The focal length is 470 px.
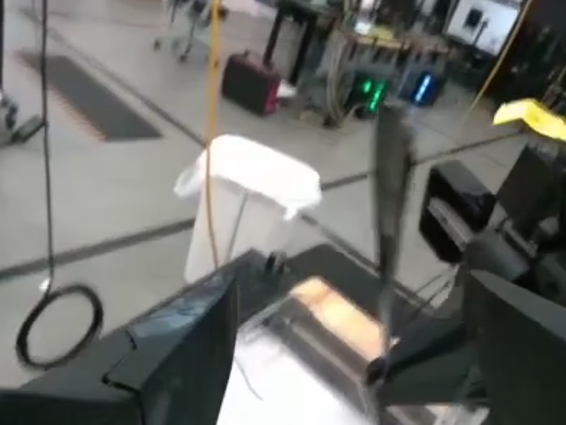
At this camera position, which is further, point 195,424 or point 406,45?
point 406,45

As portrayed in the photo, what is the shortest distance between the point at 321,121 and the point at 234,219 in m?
2.971

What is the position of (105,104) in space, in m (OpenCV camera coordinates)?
(-1.255, -0.768, 3.367)

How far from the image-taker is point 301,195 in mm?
1721

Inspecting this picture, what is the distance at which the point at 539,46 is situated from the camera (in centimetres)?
528.4

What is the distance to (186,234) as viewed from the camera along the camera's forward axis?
2342 millimetres

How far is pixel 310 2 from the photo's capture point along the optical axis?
162.10 inches

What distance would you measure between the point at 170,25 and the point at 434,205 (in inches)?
236.56

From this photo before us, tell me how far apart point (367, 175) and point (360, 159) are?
320 millimetres

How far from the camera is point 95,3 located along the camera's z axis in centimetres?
544.0

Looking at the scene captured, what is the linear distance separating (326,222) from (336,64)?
220.4 centimetres

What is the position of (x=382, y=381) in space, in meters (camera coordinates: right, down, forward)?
(0.041, 0.069, 0.188)

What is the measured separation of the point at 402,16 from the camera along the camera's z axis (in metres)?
5.263

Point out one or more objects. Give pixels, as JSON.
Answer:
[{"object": "handle", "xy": [386, 198]}]

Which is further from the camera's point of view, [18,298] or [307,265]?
[307,265]

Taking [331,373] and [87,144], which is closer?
[331,373]

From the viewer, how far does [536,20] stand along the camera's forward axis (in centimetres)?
522.6

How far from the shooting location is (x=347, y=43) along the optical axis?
447.0 centimetres
